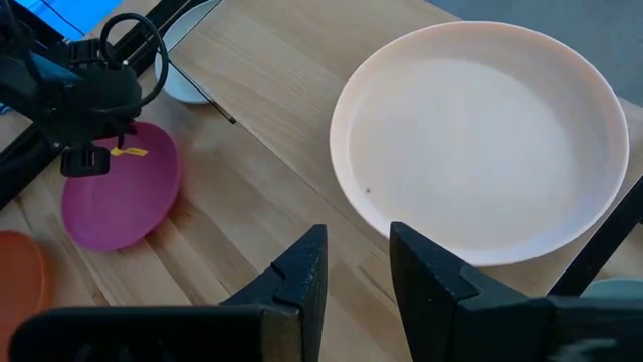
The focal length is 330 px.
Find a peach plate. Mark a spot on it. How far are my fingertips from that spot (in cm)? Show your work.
Where the fingertips would meet: pixel (357, 237), depth ≈ 10.9 cm
Peach plate: pixel (477, 136), depth ≈ 24.7 cm
Forward = object depth - fingertip depth = 24.7 - 10.9 = 13.8 cm
Right of the fingertips ≈ 10.5 cm
Down from the fingertips ≈ -5.3 cm
Straight-line distance = √(forward² + right² + down²) = √(13.8² + 10.5² + (-5.3)²) = 18.1 cm
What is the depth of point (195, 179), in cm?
46.9
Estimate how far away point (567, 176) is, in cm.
21.8
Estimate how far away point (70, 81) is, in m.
0.30
